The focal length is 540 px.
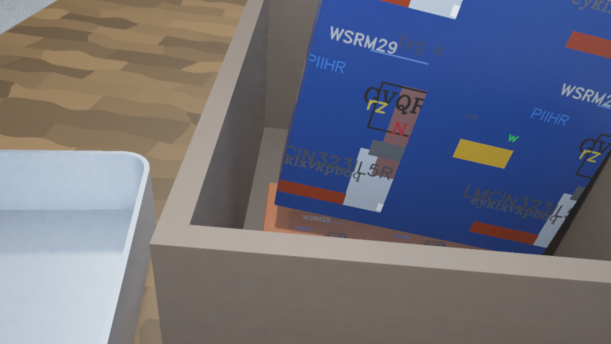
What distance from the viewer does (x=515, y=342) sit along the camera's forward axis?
25.6 cm

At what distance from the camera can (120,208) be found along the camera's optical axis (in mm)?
490

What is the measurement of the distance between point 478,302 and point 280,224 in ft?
0.571

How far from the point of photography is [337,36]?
0.282 metres

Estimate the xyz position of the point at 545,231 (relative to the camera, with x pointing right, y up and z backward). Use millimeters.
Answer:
(158, -39, -348)

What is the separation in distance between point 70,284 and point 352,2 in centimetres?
30.5

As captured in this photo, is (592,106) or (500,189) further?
(500,189)

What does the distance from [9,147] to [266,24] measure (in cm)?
29.2

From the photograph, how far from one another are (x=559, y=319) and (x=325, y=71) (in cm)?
17.0

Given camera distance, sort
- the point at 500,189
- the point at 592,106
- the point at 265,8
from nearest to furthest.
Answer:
the point at 592,106
the point at 500,189
the point at 265,8

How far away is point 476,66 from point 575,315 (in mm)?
134

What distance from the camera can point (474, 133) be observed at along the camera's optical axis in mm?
310

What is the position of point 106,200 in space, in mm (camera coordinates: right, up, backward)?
(-177, -25, -483)

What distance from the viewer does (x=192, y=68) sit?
733 millimetres

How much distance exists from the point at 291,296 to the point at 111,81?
53.2 cm

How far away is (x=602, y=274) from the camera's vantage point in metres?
0.233

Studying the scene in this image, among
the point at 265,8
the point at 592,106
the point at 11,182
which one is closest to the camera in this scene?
the point at 592,106

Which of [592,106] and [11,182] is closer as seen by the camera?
[592,106]

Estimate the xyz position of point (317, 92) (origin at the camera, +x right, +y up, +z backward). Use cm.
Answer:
(0.7, 4.5, -30.1)

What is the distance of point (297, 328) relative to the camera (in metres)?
0.257

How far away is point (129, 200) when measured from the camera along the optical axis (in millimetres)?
485

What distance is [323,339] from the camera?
26.1 centimetres
